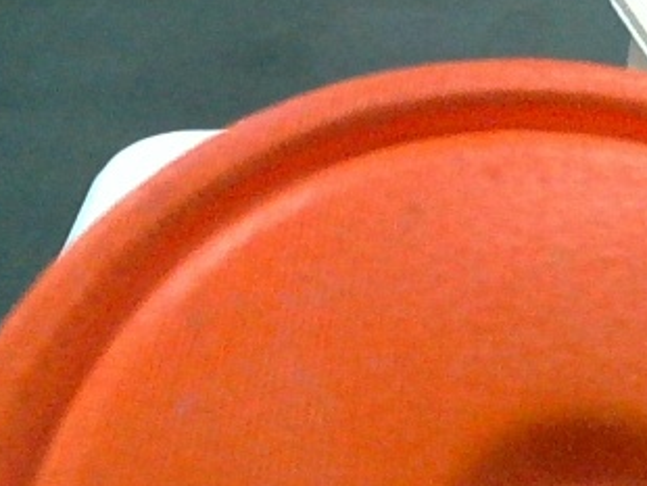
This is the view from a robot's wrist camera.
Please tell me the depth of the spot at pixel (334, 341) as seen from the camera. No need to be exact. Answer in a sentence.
That's 0.07m.
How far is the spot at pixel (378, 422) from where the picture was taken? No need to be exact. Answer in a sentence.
I'd say 0.07m.
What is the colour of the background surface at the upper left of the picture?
The background surface is dark grey with a slight blue-green tint.
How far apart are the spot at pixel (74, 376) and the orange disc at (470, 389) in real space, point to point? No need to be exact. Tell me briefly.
About 0.03m.
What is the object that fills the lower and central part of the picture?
A round orange object with a raised rim
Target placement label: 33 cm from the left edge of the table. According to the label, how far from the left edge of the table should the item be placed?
The item should be placed 33 cm from the left edge of the table.
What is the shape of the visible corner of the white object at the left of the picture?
The visible corner of the white object is rounded.
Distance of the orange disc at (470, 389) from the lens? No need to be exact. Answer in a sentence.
It's about 0.07m away.
